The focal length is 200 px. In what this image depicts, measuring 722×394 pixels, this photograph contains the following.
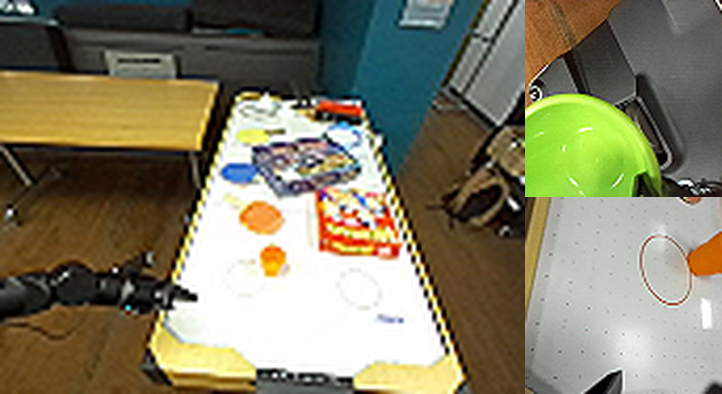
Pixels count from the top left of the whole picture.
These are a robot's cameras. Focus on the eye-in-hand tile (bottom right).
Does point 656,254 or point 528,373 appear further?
point 656,254

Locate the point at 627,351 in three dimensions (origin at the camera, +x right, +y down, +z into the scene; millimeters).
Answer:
(6, 77, 269)

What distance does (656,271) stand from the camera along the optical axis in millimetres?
325

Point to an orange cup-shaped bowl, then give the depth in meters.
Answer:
[718,252], 0.309 meters

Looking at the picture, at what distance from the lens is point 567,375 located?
0.225 meters

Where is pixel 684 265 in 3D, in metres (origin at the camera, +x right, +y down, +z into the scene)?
(0.117, -0.059, 0.369)

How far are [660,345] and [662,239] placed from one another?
0.609ft

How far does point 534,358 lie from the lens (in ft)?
0.698

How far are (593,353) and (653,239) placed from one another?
0.211 m

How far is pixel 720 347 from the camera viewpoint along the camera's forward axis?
15.17 inches

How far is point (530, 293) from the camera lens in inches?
8.62

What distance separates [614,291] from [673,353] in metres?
0.142

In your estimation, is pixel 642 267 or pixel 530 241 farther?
pixel 642 267

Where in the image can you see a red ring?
(664, 269)

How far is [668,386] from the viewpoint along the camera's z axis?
295 mm

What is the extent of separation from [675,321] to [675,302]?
3.4cm

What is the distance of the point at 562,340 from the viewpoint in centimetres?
22.9

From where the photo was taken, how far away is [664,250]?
34.6 centimetres

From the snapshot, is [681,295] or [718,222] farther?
[718,222]
